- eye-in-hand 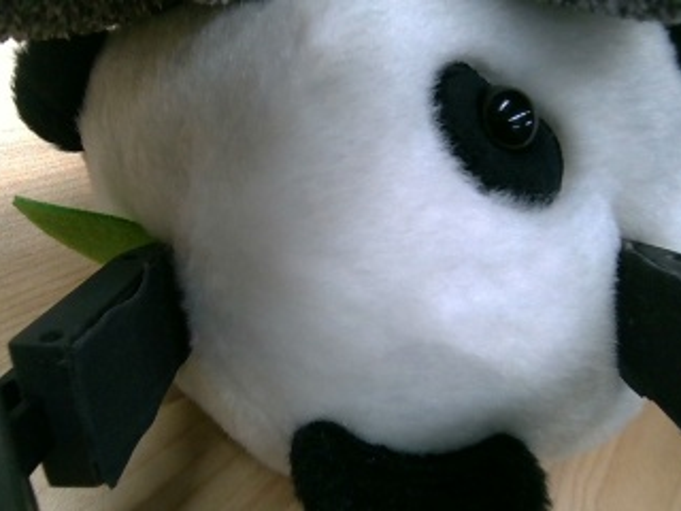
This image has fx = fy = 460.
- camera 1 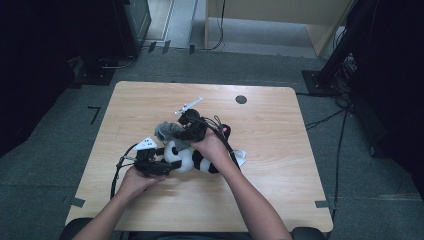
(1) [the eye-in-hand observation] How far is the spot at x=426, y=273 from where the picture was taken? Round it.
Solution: Maybe 3 in.
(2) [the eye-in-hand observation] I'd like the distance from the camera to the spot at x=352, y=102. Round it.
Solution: Its depth is about 3 in.
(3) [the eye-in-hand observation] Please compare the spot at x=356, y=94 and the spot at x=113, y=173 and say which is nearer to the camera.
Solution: Going with the spot at x=356, y=94.
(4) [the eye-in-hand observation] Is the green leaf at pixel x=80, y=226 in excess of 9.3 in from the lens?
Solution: No.
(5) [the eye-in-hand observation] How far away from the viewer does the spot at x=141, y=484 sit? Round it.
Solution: 4 in from the camera.
